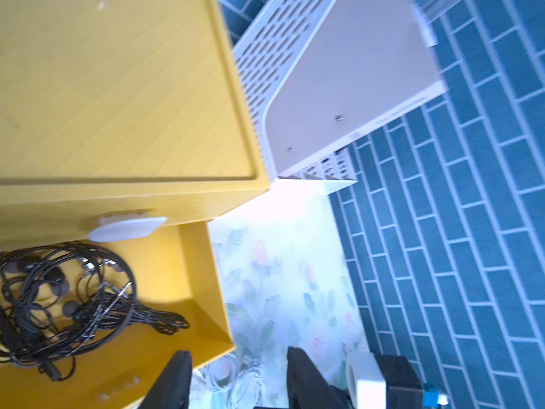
### What's the distance from my viewpoint to the spot at pixel 290,295? Reply in plain English.
Close to 0.49 m.

### What's the distance from my viewpoint to the spot at pixel 436,265? Reply in plain English.
Close to 0.61 m.

### What's the distance from my viewpoint to the spot at pixel 3,196? Reply in plain English.
Close to 0.07 m.

### What's the distance from my viewpoint to the spot at pixel 387,109? Reply in plain English.
Close to 0.33 m.

### What's the distance from my viewpoint to the spot at pixel 309,401? Reply in plain English.
Close to 0.07 m.

### What's the distance from my viewpoint to the spot at pixel 370,105? Reply in plain English.
Close to 0.34 m.

### What is the depth value of the spot at pixel 10,367? Reply in plain English.
Looks like 0.14 m.

### What's the spatial distance between the spot at pixel 309,401 and the spot at pixel 436,265? Reply in plain English.
Just about 0.66 m.

